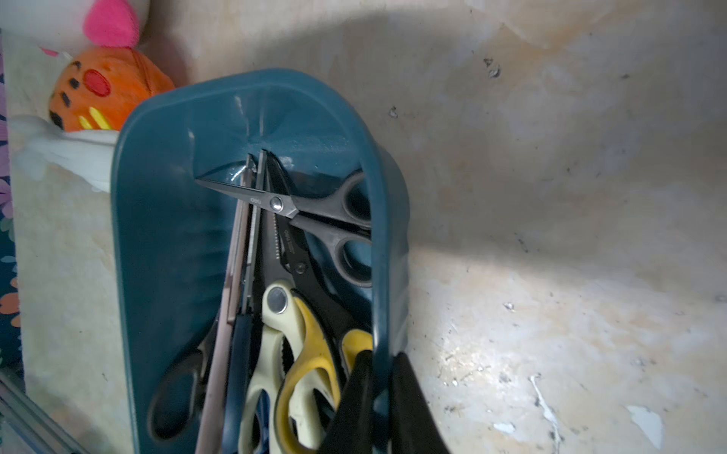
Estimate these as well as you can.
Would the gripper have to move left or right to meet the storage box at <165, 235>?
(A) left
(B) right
(A) left
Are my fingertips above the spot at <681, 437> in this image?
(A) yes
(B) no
(A) yes
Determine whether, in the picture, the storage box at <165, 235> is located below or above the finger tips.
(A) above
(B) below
(A) above
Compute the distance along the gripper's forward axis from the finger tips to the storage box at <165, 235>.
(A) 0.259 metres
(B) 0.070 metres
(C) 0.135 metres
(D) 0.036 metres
(B) 0.070 metres
